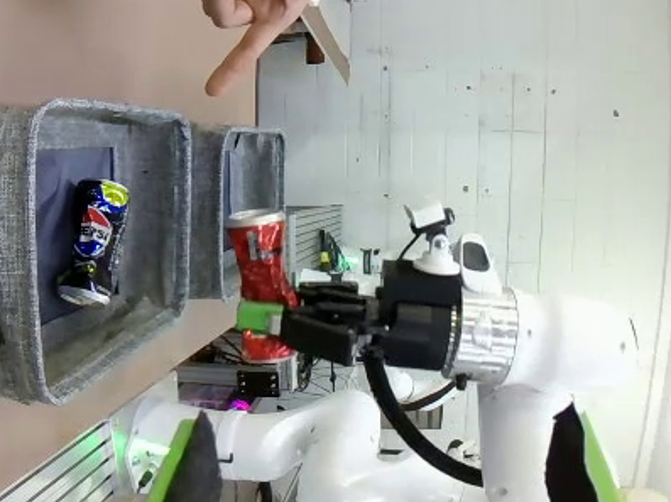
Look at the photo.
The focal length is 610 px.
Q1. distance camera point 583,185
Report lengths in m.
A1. 3.290 m

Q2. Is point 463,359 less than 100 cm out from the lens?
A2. yes

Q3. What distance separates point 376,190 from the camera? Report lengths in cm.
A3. 351.4 cm

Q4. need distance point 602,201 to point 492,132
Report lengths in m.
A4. 0.750 m

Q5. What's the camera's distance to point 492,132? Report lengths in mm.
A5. 3361 mm

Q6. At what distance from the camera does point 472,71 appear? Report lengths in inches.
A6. 131.7 in

